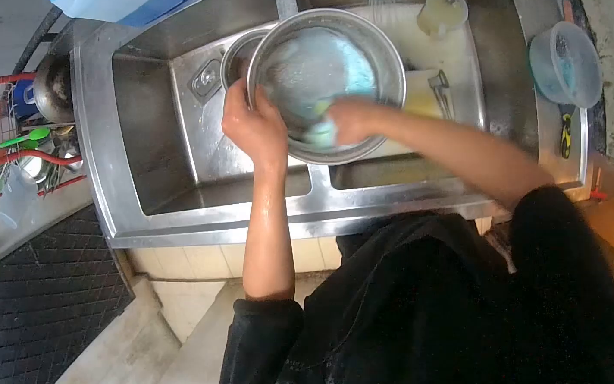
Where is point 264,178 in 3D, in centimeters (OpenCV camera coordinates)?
(-5.7, -1.8, 35.5)

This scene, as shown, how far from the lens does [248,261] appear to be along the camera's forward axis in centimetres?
37.3

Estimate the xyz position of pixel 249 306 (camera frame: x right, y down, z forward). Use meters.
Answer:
(-0.081, 0.163, 0.347)

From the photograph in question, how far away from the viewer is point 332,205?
1.785 feet

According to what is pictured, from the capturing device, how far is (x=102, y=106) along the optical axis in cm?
57.7

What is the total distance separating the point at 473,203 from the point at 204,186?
84.4 cm

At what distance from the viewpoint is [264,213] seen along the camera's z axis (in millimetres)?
363

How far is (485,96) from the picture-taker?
64.6 centimetres

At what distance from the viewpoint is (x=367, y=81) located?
466 mm

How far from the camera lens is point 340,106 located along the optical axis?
0.403 m

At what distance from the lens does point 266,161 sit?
0.347m

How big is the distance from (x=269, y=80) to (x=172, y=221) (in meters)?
0.448

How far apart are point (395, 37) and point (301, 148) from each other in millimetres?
592

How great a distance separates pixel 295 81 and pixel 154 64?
1.897ft

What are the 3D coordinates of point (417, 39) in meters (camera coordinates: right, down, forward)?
(0.345, -0.479, 0.679)

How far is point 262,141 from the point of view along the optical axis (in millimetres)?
331
